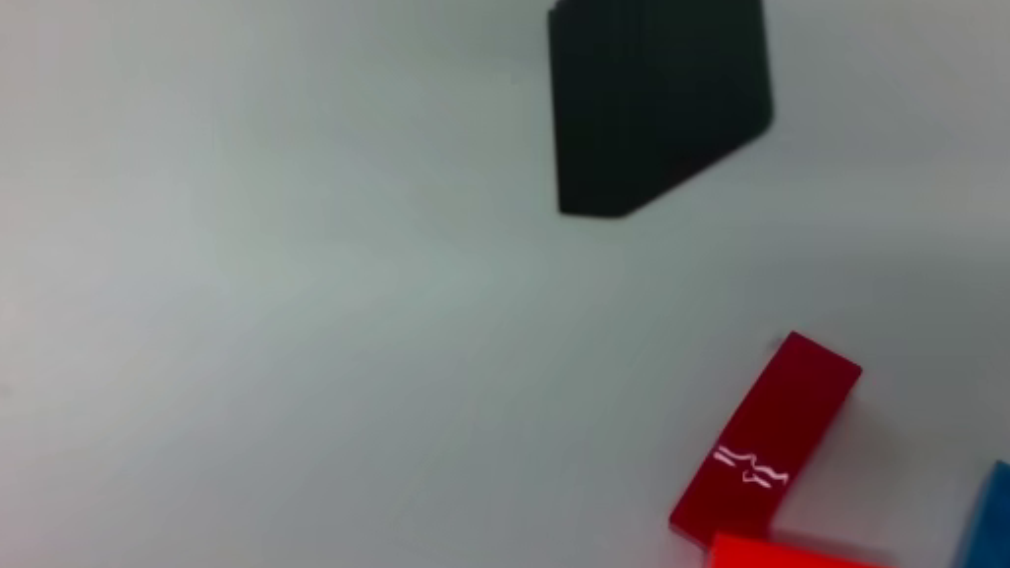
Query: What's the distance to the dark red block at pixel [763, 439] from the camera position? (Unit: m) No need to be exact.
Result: The depth is 0.22 m.
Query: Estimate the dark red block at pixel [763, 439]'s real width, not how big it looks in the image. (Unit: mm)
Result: 16 mm
